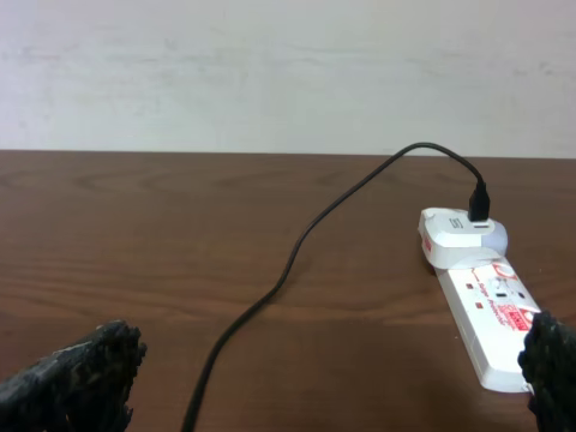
What distance is the spot at x=307, y=355 from the camera at in cm? Format: JSON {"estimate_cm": 29.3}
What distance is the strip at x=493, y=318 from the camera at in cm? Format: JSON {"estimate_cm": 28.0}
What distance is the spot at x=496, y=341 from the camera at in cm? Format: JSON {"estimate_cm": 26.3}
What distance is the spot at x=301, y=346 from the camera at in cm? Format: JSON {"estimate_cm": 30.1}
What distance is the spot at x=208, y=178 from the camera at in cm? Format: JSON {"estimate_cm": 55.7}
What distance is the spot at x=456, y=352 from the camera at in cm? Format: JSON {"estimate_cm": 28.5}
